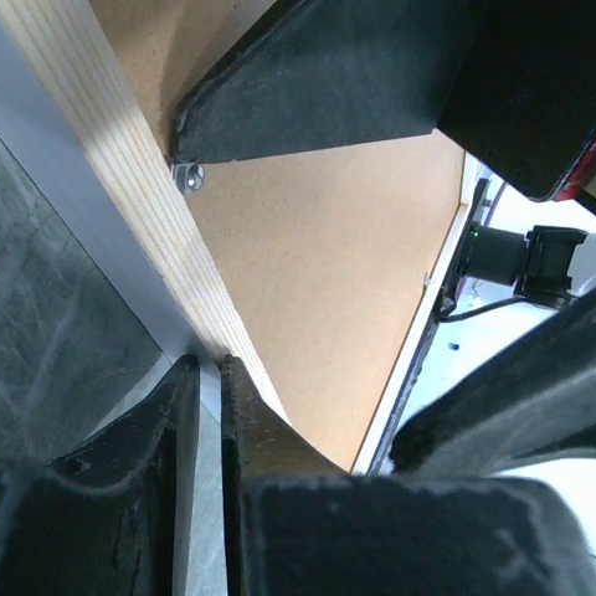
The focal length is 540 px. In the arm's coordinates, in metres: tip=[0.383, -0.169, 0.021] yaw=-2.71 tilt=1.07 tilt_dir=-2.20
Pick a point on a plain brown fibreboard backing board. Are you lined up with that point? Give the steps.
Plain brown fibreboard backing board: pixel (325, 222)
Spot straight below the gripper: (174, 351)
Gap right in the picture: about 0.094 m
Gap up in the picture: about 0.015 m
Picture right, in the arm's axes = (cos(yaw), sin(yaw)) = (cos(-2.71), sin(-2.71)) = (-0.908, -0.418)
Picture up, in the arm's axes = (-sin(yaw), cos(yaw)) = (0.418, -0.908)
Move = gap right * picture right + gap up * picture up = 0.094 * (-0.908, -0.418) + 0.015 * (0.418, -0.908) = (-0.079, -0.053) m
New position = tip + move = (0.383, -0.169) + (-0.079, -0.053) = (0.304, -0.222) m
Distance to move = sqrt((-0.079)^2 + (-0.053)^2) = 0.095 m
Lined up (within 0.02 m)? 0.095 >= 0.02, so no
